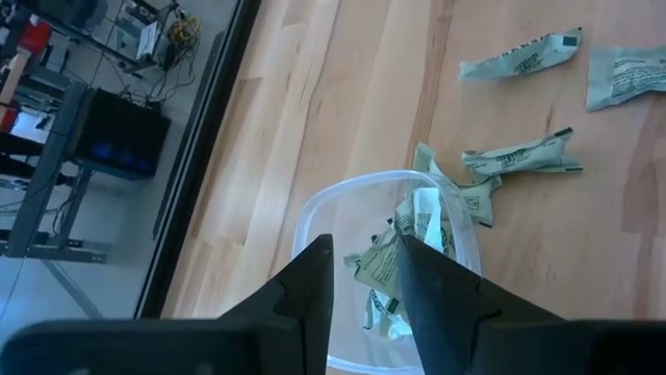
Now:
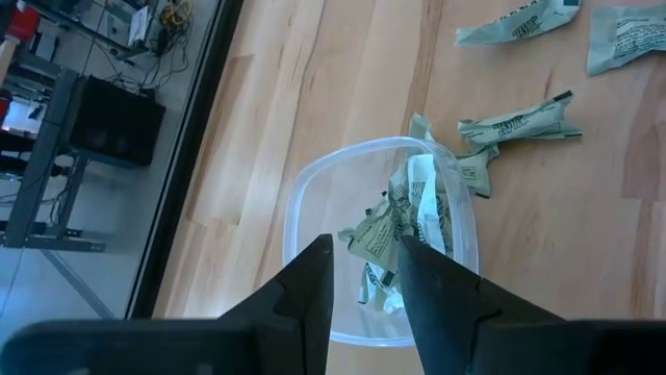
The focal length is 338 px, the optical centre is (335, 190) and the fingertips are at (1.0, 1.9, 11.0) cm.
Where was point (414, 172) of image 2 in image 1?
[420, 204]
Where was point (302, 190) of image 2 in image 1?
[310, 216]
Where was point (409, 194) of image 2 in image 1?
[415, 224]
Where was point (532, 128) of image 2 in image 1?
[534, 162]
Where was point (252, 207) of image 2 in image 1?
[258, 228]
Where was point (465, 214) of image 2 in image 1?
[468, 241]
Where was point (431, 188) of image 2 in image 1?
[436, 220]
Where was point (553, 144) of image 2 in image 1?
[554, 177]
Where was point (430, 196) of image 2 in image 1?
[435, 228]
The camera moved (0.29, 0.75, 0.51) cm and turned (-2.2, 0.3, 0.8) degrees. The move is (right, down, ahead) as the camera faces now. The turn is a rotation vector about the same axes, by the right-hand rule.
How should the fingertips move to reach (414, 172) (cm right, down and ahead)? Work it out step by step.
In image 1: (420, 204)
Lens distortion: small
Without the rotation = (420, 204) rotated by (2.2, -0.3, -0.8) degrees = (418, 190)
Shift in y = 190 − 172 = 18 px
Pixels from centre = 190 − 190 = 0 px
Depth = (focal length × move down − pixels from centre × move ahead) / shift = (338 × 0.75 − 0 × 0.51) / 18 = (253.5 − 0) / 18 = 253.5 / 18 = 14.1 cm
Right of the camera = (x − centre x) × depth / focal length = (414 − 335) × 14.1 / 338 = 3.3 cm
Down from the camera = (y − centre y) × depth / focal length = (172 − 190) × 14.1 / 338 = -0.8 cm
Offset = (right, down, depth) − fingertips = (3.3, -0.8, 14.1) − (1.0, 1.9, 11.0) = (2.3, -2.7, 3.1) cm
Is that point where the fingertips would close? no
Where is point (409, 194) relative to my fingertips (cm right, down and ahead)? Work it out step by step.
In image 1: (415, 224)
Lens distortion: small
Without the rotation = (415, 224) rotated by (2.2, -0.3, -0.8) degrees = (413, 210)
Shift in y = 210 − 194 = 16 px
Pixels from centre = 210 − 190 = 20 px
Depth = (focal length × move down − pixels from centre × move ahead) / shift = (338 × 0.75 − 20 × 0.51) / 16 = (253.5 − 10.2) / 16 = 243.3 / 16 = 15.2 cm
Right of the camera = (x − centre x) × depth / focal length = (409 − 335) × 15.2 / 338 = 3.3 cm
Down from the camera = (y − centre y) × depth / focal length = (194 − 190) × 15.2 / 338 = 0.2 cm
Offset = (right, down, depth) − fingertips = (3.3, 0.2, 15.2) − (1.0, 1.9, 11.0) = (2.3, -1.7, 4.2) cm
Is that point where the fingertips would close? no
